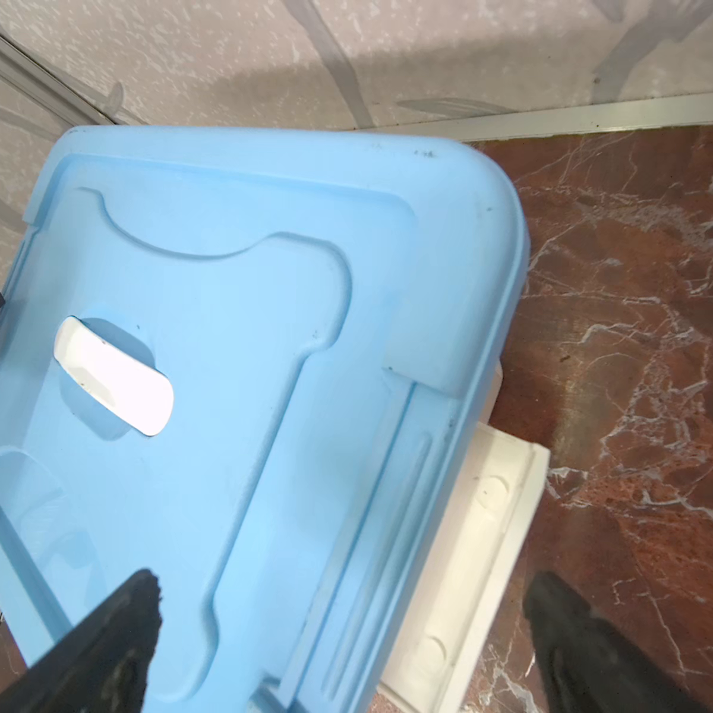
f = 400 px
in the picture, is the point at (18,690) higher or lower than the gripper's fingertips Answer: lower
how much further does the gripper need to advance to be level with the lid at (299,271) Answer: about 8.1 centimeters
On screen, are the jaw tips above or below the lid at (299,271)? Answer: below
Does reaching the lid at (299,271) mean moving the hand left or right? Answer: left
